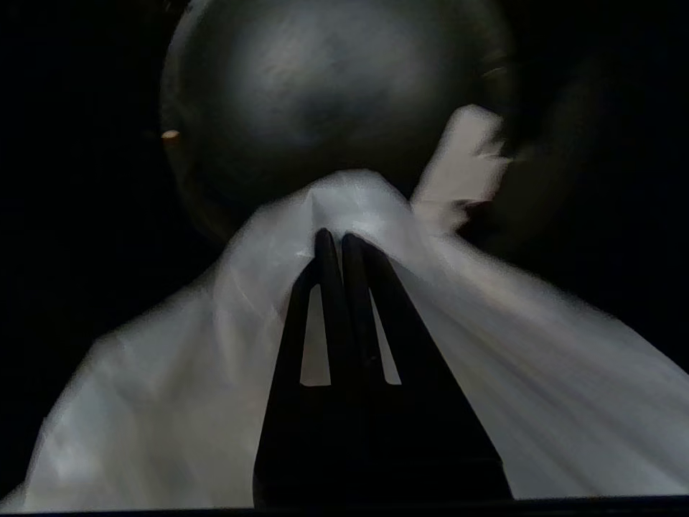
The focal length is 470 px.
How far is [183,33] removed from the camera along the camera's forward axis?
0.239 m

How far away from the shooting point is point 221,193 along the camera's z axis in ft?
0.909

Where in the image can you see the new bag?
(242, 345)

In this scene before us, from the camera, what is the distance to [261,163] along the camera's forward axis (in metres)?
0.276

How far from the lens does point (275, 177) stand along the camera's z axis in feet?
0.912
